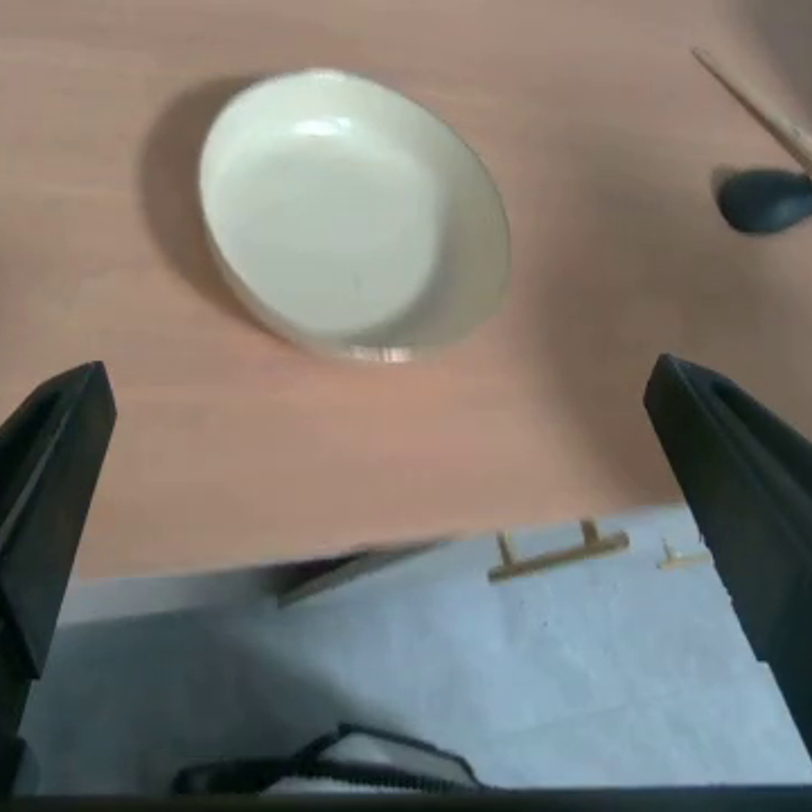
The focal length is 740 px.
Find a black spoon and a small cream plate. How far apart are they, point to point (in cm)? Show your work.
Black spoon: pixel (770, 199), depth ≈ 41.8 cm
Small cream plate: pixel (355, 213), depth ≈ 33.6 cm
Difference in the image plane ≈ 24.3 cm
Depth difference = 41.8 − 33.6 = 8.2 cm
Straight-line distance = √(difference in the image plane² + depth difference²) = √(24.3² + 8.2²) = 25.6 cm
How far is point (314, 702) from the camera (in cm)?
105.0
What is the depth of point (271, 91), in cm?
31.5
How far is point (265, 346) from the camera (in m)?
0.30
